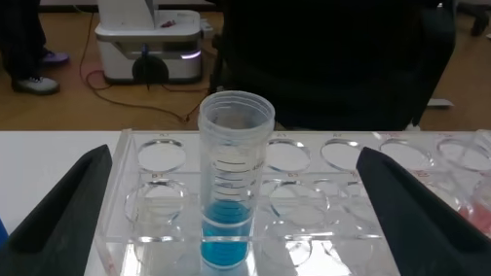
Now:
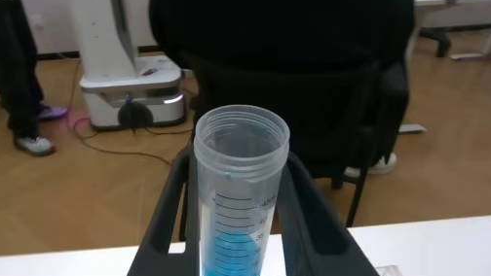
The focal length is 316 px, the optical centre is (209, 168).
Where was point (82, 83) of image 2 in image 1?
[97, 30]
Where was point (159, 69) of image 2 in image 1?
[178, 22]
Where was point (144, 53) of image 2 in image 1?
[165, 9]
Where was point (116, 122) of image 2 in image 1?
[130, 76]
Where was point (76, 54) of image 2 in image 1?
[94, 6]
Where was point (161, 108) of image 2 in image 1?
[177, 64]
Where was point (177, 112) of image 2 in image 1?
[194, 70]
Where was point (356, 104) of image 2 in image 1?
[399, 41]
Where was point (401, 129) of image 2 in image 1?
[428, 103]
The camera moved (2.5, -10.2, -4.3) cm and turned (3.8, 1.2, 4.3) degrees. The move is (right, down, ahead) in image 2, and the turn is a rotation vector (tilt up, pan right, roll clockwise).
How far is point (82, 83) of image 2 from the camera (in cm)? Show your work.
In image 1: (97, 30)
Lens distortion: small
Corrected for the turn = (97, 30) rotated by (-3.8, -1.2, -4.3) degrees = (83, 62)
Shift in y = 62 − 83 = -21 px
Pixels from centre = 62 − 168 = -106 px
Depth = (focal length × move down − pixels from centre × move ahead) ÷ shift = (316 × (-10.2) − (-106) × (-4.3)) ÷ (-21) = (-3223.2 − 455.8) ÷ (-21) = -3679 ÷ (-21) = 175.2 cm
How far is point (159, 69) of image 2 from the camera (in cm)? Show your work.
In image 1: (178, 22)
Lens distortion: small
Corrected for the turn = (178, 22) rotated by (-3.8, -1.2, -4.3) degrees = (162, 49)
Shift in y = 49 − 69 = -20 px
Pixels from centre = 49 − 168 = -119 px
Depth = (focal length × move down − pixels from centre × move ahead) ÷ shift = (316 × (-10.2) − (-119) × (-4.3)) ÷ (-20) = (-3223.2 − 511.7) ÷ (-20) = -3734.9 ÷ (-20) = 186.7 cm
